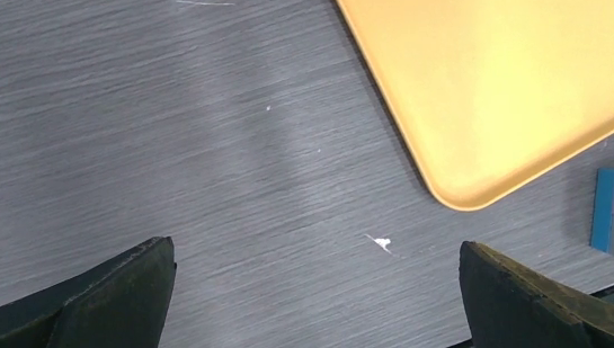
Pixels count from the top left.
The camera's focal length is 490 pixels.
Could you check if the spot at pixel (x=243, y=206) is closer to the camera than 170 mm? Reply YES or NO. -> NO
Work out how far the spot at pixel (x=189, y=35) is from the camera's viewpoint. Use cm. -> 32.4 cm
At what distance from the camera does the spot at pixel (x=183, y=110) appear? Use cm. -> 32.9 cm
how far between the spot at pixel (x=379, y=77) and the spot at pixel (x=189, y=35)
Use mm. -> 129 mm
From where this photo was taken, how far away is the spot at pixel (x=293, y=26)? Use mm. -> 331 mm
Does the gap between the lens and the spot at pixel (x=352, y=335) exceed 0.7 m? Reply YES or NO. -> NO
